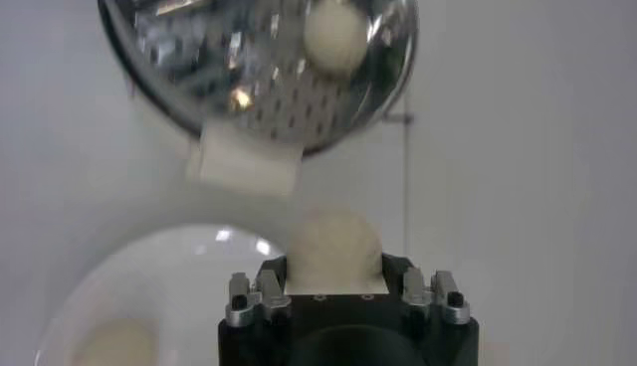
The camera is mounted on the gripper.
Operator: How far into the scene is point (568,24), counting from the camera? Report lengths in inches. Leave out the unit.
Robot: 35.6
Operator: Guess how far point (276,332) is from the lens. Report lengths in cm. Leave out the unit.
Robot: 14.5
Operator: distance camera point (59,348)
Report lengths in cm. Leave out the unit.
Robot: 33.7
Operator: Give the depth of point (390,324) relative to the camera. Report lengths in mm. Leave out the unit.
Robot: 146
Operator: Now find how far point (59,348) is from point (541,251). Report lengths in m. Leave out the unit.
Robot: 0.872
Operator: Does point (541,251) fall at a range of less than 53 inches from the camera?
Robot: yes
